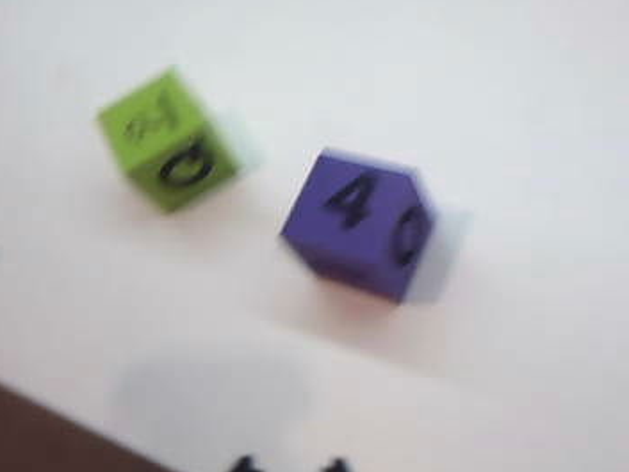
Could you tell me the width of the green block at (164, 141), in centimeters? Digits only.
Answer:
5.0
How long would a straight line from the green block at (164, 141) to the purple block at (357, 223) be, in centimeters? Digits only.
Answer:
12.3
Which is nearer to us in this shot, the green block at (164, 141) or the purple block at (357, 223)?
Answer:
purple block
